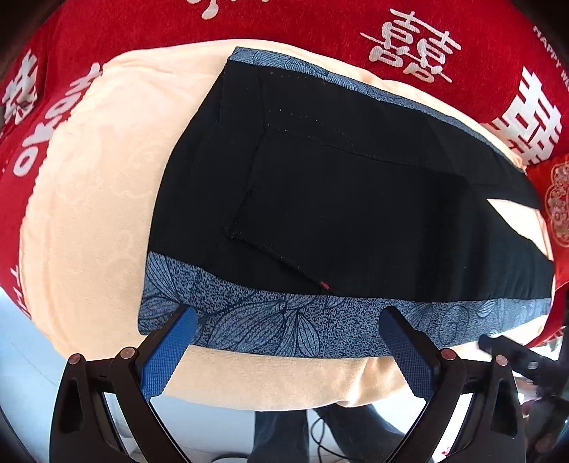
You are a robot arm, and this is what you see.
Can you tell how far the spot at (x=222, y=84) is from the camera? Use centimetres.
21.8

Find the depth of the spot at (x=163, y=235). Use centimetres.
15.5

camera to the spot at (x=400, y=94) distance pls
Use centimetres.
30.3

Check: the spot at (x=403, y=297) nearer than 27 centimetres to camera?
Yes

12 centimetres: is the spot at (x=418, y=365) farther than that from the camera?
No

